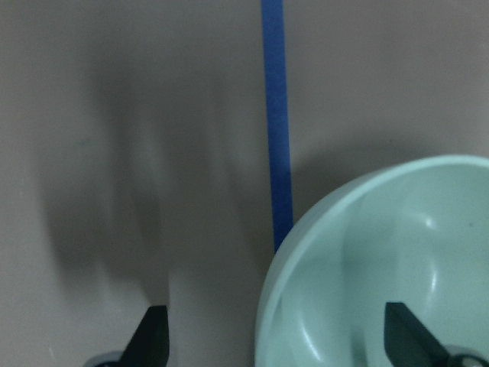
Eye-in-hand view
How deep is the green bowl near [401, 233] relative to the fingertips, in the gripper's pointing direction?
5 mm.

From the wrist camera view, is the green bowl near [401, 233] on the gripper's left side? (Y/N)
N.

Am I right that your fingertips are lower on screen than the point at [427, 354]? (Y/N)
N.

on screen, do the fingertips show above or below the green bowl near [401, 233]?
Below.

